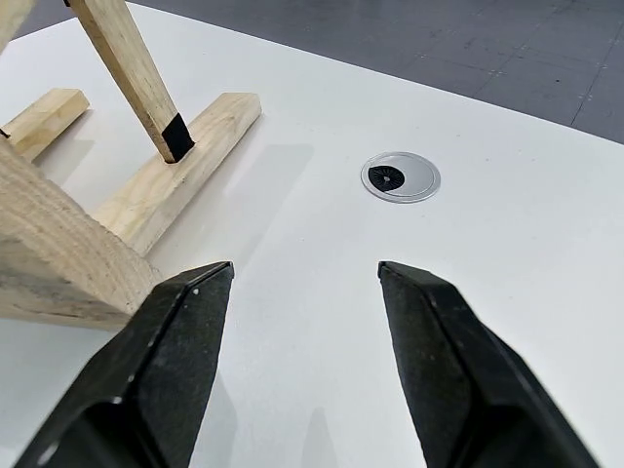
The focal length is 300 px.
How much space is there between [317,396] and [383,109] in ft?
0.920

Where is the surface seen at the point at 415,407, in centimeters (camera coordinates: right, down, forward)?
(2.6, 3.8, 7.3)

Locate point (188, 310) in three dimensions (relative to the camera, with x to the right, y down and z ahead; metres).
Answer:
(-0.028, 0.014, 0.070)

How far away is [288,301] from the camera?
18.3 centimetres

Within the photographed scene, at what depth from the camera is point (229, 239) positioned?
0.215 m

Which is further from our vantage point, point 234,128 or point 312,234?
point 234,128

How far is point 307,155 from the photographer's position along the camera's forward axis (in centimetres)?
26.8

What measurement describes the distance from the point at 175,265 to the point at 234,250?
1.61 inches

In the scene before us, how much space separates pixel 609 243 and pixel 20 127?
49.1 centimetres

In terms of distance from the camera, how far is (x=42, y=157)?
0.290 meters

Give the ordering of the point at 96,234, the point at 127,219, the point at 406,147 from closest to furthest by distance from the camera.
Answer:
the point at 96,234 < the point at 127,219 < the point at 406,147

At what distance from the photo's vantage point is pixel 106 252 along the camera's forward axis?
0.152 m

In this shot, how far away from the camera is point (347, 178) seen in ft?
0.811

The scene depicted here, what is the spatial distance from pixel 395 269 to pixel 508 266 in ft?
0.453

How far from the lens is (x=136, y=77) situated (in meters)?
0.188

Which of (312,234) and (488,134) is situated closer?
(312,234)

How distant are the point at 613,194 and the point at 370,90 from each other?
0.239 m

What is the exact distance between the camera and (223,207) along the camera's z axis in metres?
0.235

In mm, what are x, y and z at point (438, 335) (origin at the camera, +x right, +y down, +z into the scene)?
(27, 17, 62)

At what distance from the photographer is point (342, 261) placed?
0.198 m

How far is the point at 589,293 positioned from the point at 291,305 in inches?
6.98

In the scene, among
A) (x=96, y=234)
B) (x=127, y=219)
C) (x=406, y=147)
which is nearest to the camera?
(x=96, y=234)

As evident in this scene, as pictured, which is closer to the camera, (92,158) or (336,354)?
(336,354)
